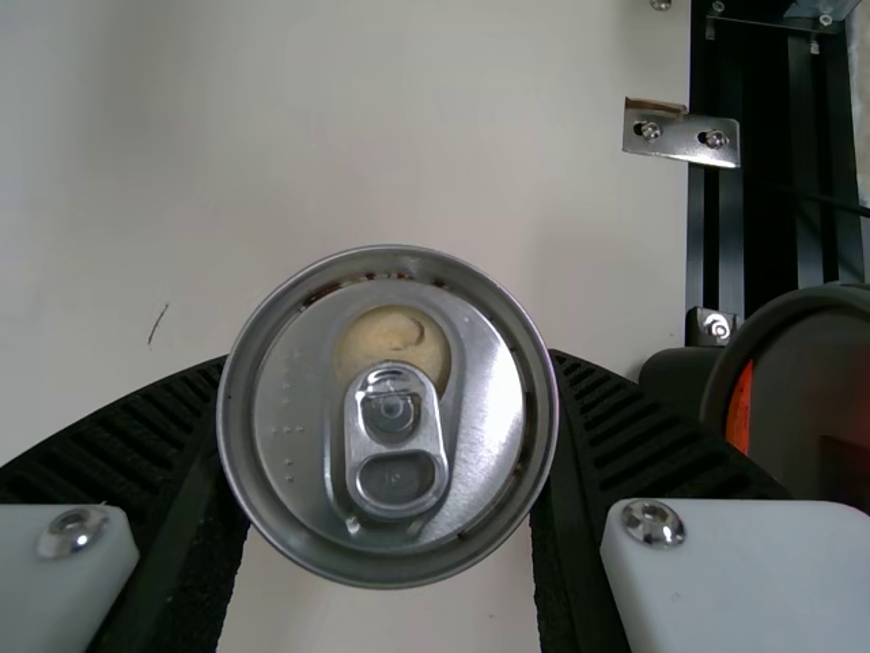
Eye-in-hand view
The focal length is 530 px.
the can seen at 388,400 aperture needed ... 61 mm
